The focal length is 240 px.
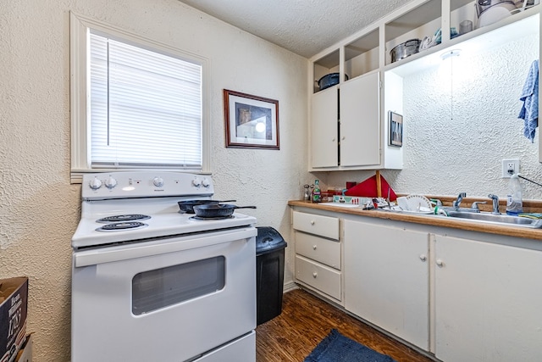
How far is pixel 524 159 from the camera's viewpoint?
1449 millimetres

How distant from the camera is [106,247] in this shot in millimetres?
839

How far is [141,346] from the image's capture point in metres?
0.90

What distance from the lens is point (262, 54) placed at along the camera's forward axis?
216 cm

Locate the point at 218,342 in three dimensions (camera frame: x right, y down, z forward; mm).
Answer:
(-245, 744, 1092)

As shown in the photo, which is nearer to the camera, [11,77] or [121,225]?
[121,225]

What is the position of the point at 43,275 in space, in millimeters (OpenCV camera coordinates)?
(-1214, 502, 1261)

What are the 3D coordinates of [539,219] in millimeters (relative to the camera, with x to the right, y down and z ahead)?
(1351, 196, 1190)

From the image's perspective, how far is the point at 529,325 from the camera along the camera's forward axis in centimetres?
103

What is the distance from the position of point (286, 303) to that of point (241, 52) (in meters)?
2.19

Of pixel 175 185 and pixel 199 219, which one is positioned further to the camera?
pixel 175 185

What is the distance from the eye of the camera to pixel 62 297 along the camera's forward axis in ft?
4.27

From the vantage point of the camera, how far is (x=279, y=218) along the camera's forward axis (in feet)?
7.47

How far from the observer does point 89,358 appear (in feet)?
2.67

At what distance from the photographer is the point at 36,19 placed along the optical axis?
126cm

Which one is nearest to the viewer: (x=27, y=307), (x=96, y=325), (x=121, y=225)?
(x=96, y=325)

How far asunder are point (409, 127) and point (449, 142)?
332 mm

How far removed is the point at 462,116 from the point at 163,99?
7.05ft

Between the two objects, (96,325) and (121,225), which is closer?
(96,325)

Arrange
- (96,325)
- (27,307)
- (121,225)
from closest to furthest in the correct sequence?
(96,325)
(121,225)
(27,307)

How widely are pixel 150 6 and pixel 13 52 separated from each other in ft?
2.70

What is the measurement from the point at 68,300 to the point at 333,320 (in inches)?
66.9

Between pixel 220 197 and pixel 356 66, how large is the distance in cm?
190
